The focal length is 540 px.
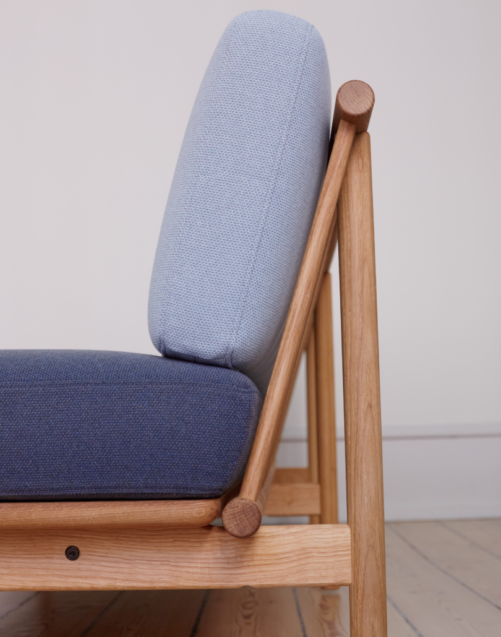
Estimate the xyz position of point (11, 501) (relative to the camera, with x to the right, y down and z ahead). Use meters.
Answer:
(-0.26, 0.20, 0.58)

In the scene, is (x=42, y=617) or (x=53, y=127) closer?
(x=42, y=617)

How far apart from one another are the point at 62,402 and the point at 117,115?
1777 mm

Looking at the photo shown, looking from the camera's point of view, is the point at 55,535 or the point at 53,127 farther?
the point at 53,127

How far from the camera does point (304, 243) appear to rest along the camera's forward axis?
67cm

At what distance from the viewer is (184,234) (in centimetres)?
58

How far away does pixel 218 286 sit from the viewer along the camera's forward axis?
57 centimetres

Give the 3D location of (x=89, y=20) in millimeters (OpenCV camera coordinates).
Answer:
(-625, -1158, 2102)

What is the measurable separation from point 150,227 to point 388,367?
104 cm

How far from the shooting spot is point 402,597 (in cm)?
111

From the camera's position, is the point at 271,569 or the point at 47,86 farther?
the point at 47,86

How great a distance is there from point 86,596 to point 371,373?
930 millimetres

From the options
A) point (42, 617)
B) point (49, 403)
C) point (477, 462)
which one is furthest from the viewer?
point (477, 462)

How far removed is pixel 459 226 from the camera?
2.06 metres

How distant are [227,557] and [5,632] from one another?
617mm

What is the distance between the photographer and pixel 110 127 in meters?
2.07

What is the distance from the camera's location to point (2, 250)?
2033 mm

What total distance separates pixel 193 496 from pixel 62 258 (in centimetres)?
166

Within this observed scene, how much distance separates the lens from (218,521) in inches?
79.0

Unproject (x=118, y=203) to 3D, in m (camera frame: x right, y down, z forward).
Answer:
(-0.50, -0.44, 2.05)

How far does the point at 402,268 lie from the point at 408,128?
0.54m

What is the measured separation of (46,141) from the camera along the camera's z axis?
6.77ft

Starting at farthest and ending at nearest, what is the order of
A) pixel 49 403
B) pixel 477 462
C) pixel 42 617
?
pixel 477 462, pixel 42 617, pixel 49 403
